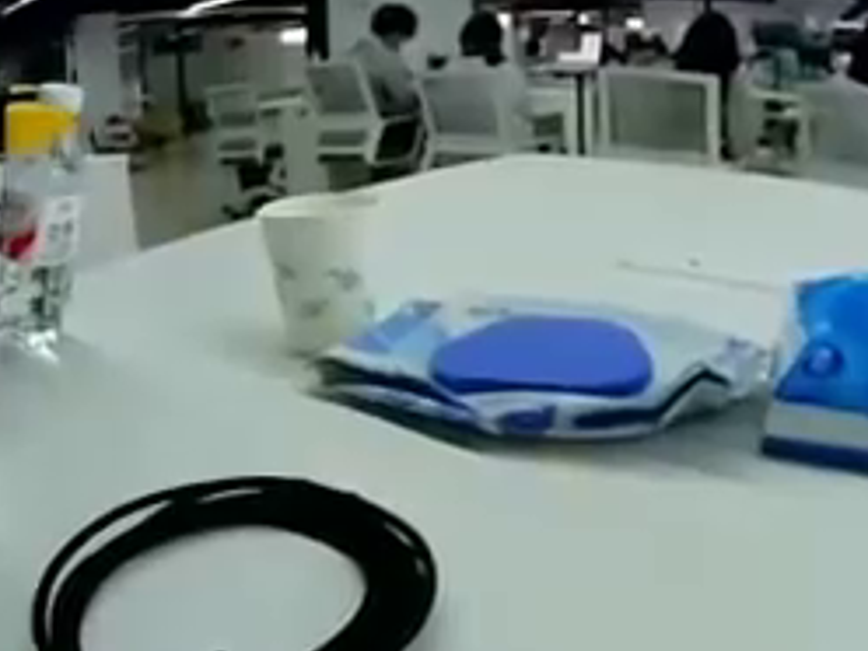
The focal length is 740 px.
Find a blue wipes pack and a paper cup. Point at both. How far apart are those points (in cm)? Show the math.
Blue wipes pack: at (488, 365), depth ≈ 35.6 cm
Paper cup: at (309, 232), depth ≈ 38.9 cm
Gap in the image plane ≈ 12.1 cm
Depth gap = 38.9 − 35.6 = 3.3 cm
Straight-line distance = √(gap in the image plane² + depth gap²) = √(12.1² + 3.3²) = 12.5 cm
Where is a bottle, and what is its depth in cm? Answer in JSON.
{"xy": [36, 222], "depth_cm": 39.2}
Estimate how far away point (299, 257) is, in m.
0.393
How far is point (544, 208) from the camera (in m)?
0.796
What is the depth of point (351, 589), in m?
0.233
